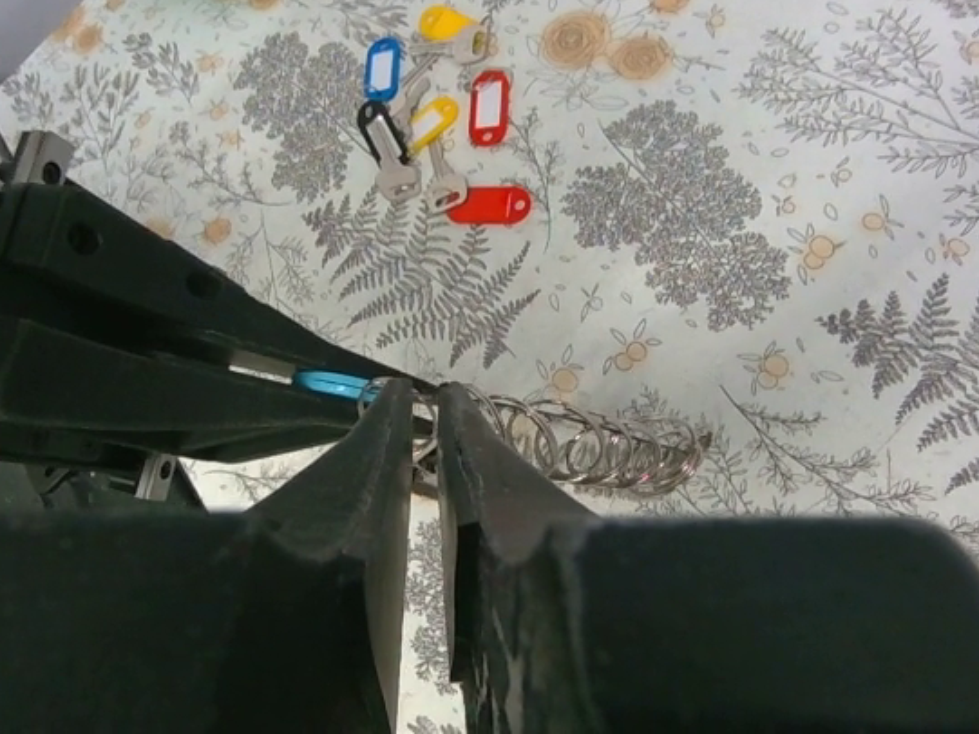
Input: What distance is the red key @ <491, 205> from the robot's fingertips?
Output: 0.253 meters
